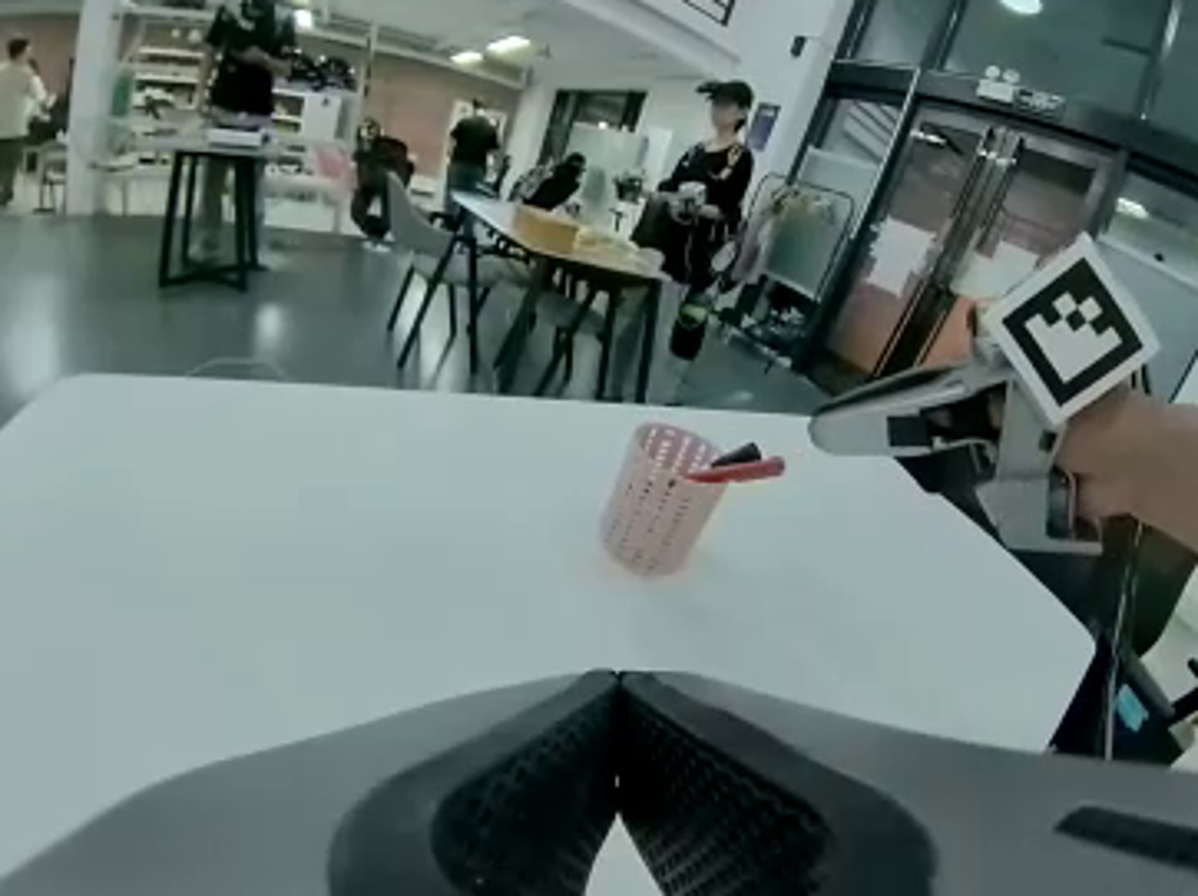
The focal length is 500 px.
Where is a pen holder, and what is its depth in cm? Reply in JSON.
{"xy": [656, 514], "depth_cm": 38.1}
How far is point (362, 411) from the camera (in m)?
0.48
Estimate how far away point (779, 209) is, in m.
4.21
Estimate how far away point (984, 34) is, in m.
2.73
